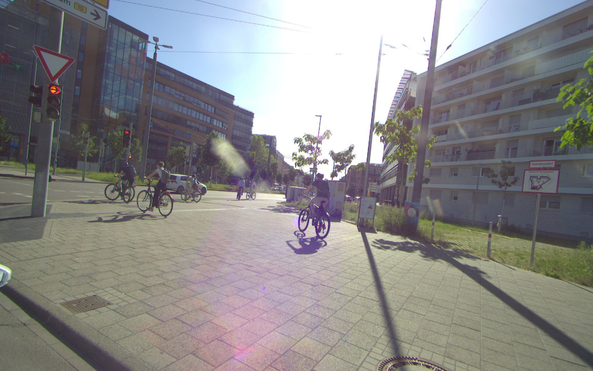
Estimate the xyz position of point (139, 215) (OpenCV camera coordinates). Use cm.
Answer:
(-498, 65, 960)

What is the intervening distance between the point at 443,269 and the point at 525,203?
111ft

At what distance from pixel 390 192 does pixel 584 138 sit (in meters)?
61.8

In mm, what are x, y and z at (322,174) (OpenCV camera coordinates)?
(716, -549, 8814)

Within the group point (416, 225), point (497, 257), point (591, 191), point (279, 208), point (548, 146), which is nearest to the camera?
point (497, 257)

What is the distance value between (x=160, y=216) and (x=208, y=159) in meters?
26.9

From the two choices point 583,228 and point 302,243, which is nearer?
point 302,243

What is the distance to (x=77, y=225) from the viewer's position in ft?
23.2

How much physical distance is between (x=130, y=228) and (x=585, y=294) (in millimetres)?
9463

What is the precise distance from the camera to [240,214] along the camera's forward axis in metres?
12.8

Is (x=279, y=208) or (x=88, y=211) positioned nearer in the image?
(x=88, y=211)

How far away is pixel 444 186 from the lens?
42.2m

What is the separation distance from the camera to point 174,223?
854cm

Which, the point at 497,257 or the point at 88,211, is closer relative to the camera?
the point at 497,257

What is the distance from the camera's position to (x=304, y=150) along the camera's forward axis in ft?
76.7

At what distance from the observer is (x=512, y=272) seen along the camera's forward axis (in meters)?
6.78

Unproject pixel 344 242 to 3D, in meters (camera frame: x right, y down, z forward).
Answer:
(1.31, 1.30, 8.51)

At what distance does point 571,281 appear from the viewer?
6667 mm

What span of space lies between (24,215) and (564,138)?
1417cm

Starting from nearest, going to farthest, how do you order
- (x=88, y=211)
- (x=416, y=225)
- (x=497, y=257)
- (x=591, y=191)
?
1. (x=497, y=257)
2. (x=88, y=211)
3. (x=416, y=225)
4. (x=591, y=191)

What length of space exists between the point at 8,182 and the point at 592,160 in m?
42.5

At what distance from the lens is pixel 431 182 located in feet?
146

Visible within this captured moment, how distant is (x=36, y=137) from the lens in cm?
5160
